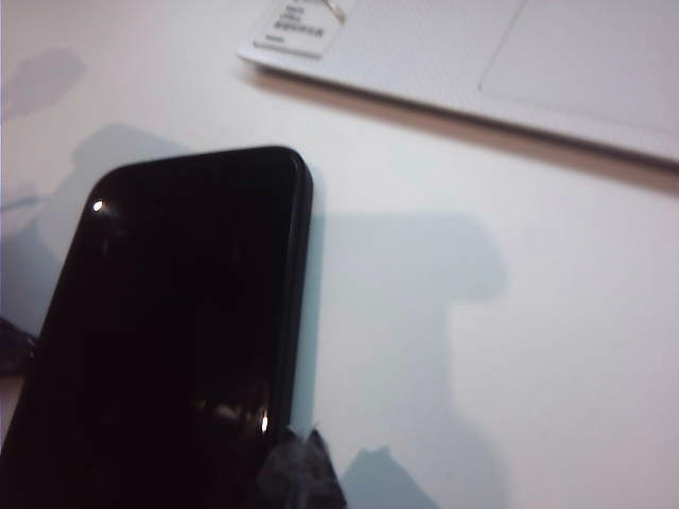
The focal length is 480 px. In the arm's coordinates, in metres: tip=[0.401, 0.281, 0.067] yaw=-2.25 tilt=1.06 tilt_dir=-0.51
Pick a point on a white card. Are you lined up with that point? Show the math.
White card: pixel (302, 27)
Going straight down, the gripper lands at: (339, 453)
Gap right in the image ≈ -0.015 m
Gap up in the image ≈ 0.144 m
Image right, in the arm's axes = (cos(yaw), sin(yaw)) = (cos(-2.25), sin(-2.25)) = (-0.628, -0.778)
Image up, in the arm's axes = (-sin(yaw), cos(yaw)) = (0.778, -0.628)
Move = gap right × image right + gap up × image up = -0.015 × (-0.628, -0.778) + 0.144 × (0.778, -0.628) = (0.121, -0.079) m
Goal = tip + move = (0.401, 0.281) + (0.121, -0.079) = (0.522, 0.202) m
Length of the move = √(0.121² + (-0.079)²) = 0.145 m
Lined up (within 0.02 m)? 0.145 ≥ 0.02, so no
